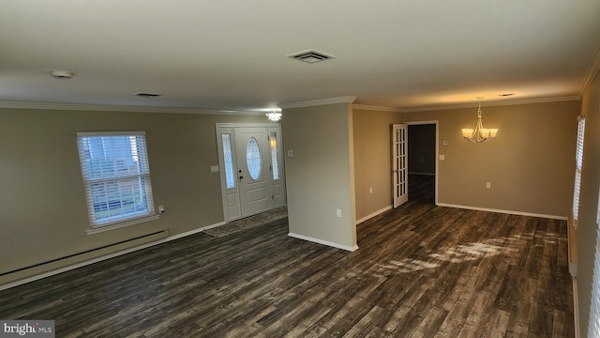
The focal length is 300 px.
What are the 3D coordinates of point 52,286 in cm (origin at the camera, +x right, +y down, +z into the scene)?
(-321, 153, 391)

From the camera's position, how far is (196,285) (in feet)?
12.4

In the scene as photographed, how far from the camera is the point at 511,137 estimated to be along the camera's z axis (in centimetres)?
589

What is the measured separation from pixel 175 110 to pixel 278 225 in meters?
2.92

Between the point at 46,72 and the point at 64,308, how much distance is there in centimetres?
269

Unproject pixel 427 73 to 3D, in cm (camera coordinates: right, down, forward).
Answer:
(115, -85, 270)

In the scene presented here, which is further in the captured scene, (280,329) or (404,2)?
(280,329)

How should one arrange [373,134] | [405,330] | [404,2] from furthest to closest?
1. [373,134]
2. [405,330]
3. [404,2]

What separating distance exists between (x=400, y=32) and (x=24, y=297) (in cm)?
498

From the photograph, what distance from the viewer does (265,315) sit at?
3.09 metres

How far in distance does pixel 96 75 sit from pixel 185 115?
3232 millimetres

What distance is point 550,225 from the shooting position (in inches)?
209

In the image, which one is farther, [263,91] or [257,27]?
[263,91]

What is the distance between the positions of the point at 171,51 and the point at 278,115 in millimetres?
4388

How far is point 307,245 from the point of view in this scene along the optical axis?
495 cm

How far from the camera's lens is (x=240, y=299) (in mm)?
3410

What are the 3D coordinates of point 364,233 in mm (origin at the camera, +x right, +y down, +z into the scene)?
(1148, 1148, 5387)

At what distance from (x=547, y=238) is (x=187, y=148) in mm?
6218

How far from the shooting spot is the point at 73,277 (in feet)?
13.6

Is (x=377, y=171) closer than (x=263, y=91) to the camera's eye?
No

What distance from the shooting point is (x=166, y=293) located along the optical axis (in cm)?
363

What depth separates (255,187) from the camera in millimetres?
6965

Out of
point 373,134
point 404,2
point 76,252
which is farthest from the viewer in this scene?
point 373,134
